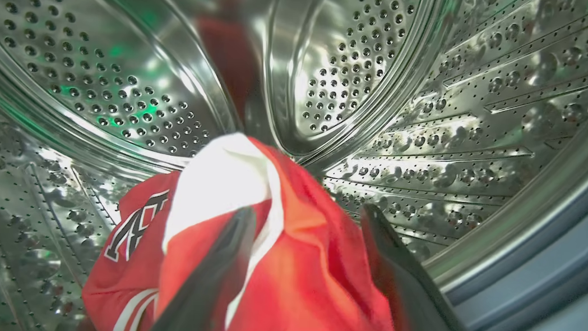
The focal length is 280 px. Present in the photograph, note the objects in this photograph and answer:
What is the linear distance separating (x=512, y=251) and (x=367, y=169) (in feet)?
0.706

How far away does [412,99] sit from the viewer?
0.318 m

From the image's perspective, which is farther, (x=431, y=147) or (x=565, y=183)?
(x=431, y=147)

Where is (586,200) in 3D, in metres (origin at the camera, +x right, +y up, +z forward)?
(0.120, -0.014, 0.101)

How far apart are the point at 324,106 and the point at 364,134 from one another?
0.210 feet

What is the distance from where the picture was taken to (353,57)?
321 millimetres

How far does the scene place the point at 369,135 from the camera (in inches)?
13.89

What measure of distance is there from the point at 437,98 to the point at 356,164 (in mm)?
120

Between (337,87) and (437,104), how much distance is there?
11.7cm

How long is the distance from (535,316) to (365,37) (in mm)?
296

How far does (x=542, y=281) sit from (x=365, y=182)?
221mm

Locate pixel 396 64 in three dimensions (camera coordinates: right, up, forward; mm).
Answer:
(121, 121, 320)

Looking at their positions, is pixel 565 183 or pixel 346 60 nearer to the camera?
pixel 565 183

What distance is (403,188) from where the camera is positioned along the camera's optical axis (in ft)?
0.911

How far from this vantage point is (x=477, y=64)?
0.817 ft

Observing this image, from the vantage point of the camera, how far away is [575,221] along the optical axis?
103 millimetres

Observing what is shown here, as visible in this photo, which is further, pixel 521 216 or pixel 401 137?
pixel 401 137

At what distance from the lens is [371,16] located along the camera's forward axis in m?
0.297

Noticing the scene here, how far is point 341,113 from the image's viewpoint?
35.3cm

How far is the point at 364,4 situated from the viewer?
29.0cm

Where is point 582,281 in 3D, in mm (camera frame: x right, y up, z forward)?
(109, -45, 93)
